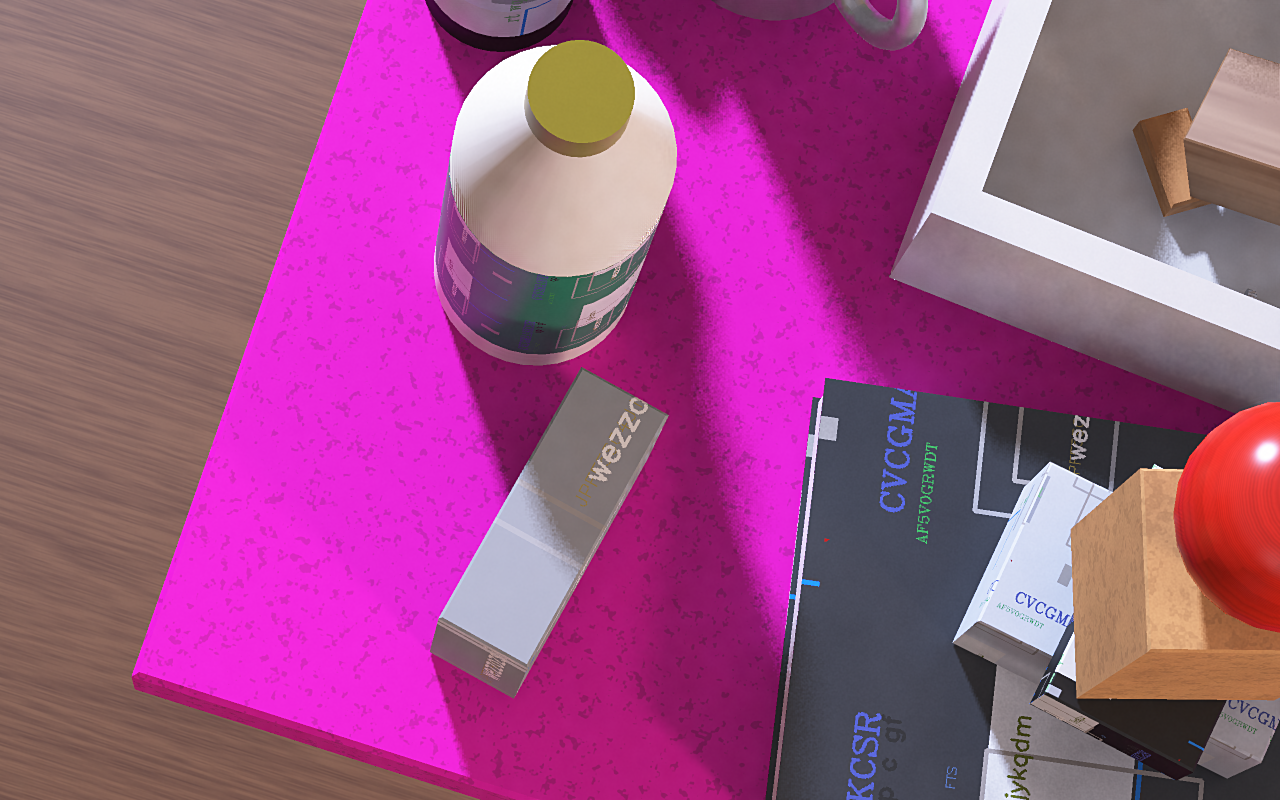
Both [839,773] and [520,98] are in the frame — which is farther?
[839,773]

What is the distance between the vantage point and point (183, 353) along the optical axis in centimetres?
175.4

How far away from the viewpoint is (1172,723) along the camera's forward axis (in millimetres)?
1006

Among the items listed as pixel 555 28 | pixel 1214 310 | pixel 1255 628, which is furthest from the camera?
pixel 555 28

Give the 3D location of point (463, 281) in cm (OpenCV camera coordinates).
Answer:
(-5.5, -3.7, 105.0)

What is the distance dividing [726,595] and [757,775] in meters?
0.06

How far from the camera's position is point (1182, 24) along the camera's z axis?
1.15m

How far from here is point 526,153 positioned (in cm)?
95.7

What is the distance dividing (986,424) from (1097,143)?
116 mm

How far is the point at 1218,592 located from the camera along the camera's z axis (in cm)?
89.2

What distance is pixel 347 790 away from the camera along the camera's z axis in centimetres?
171.0

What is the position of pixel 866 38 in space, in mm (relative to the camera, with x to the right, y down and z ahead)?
(74, -118, 1105)

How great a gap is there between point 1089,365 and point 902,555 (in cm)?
10.3

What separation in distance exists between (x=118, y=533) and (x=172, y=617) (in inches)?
26.28

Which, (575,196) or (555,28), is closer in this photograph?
(575,196)

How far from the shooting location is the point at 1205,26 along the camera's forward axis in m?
1.15

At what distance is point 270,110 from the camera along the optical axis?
5.869 ft

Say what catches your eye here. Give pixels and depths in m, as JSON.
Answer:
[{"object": "box", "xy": [547, 532], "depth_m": 1.025}]
